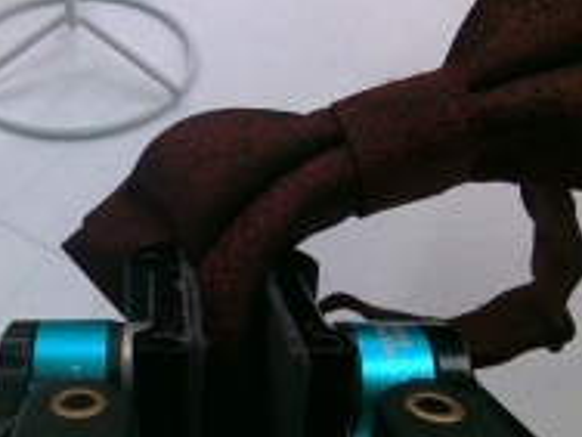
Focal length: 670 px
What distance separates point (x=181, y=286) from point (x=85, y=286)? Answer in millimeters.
about 201 millimeters
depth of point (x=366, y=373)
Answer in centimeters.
about 7.9 centimeters
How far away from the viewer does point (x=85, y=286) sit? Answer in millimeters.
about 273 millimeters
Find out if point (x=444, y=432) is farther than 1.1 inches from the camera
yep
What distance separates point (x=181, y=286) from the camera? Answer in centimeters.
about 8.6 centimeters
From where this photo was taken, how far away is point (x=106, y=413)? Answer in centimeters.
about 6.4 centimeters
